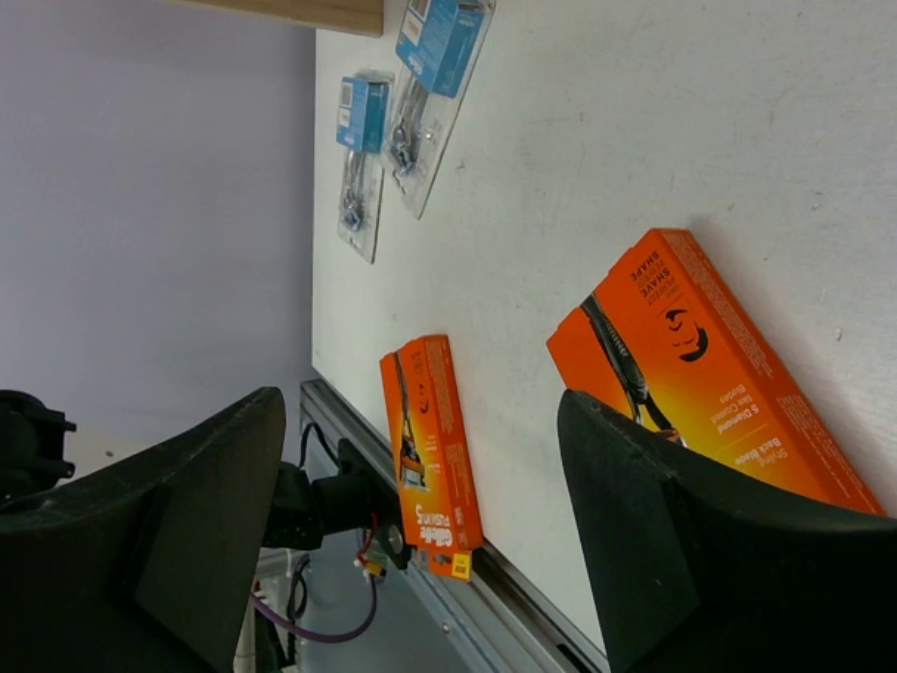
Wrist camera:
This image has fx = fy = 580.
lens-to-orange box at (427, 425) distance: 19.3 in
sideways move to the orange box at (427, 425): 0.3 in to the right
